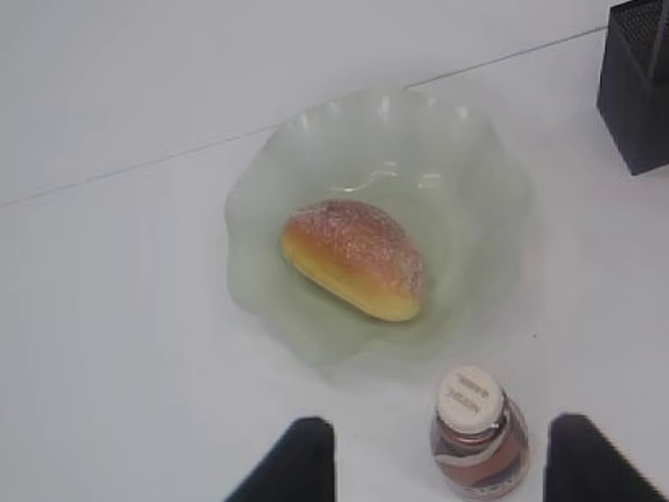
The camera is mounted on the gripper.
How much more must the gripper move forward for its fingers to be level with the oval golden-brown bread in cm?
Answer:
40.9 cm
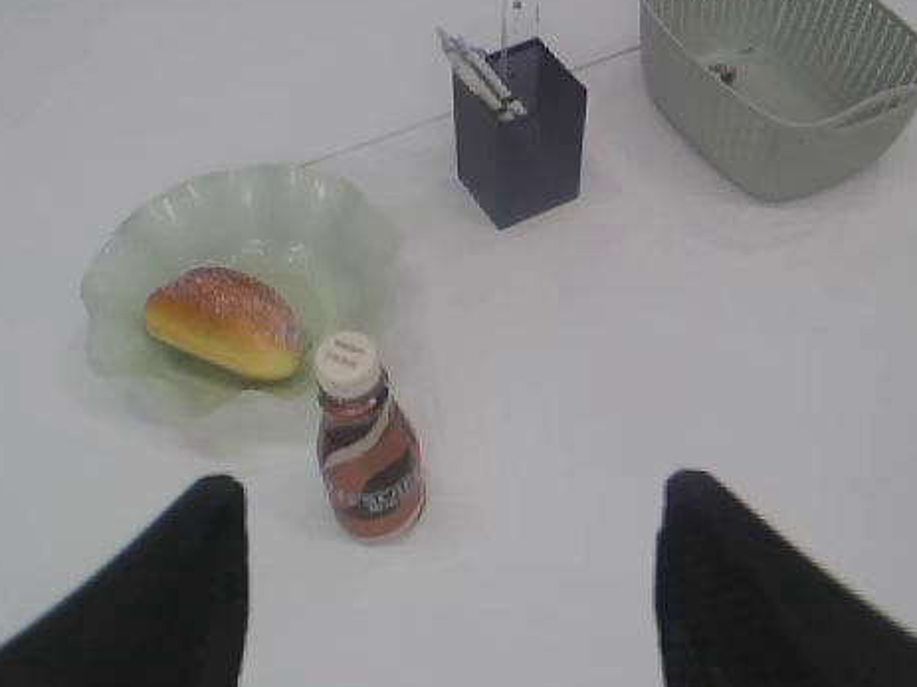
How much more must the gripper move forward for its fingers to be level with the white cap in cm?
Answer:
32.7 cm
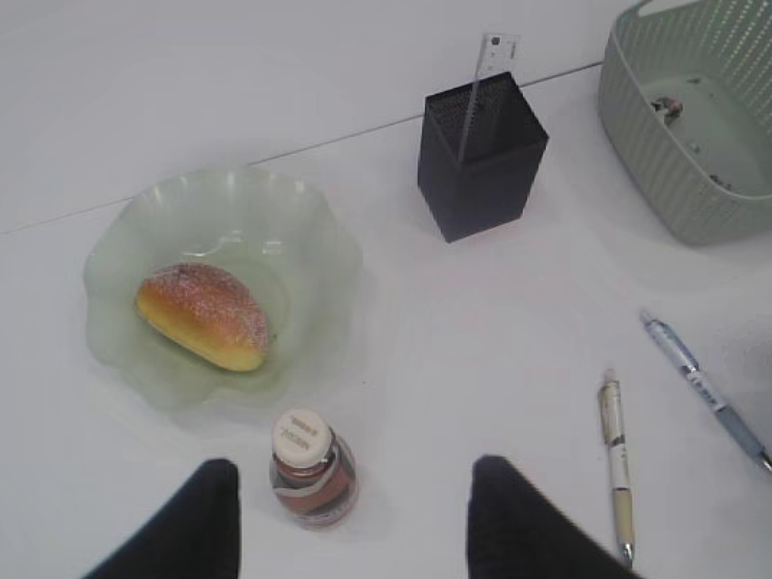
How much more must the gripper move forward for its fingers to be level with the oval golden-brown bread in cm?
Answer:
40.2 cm
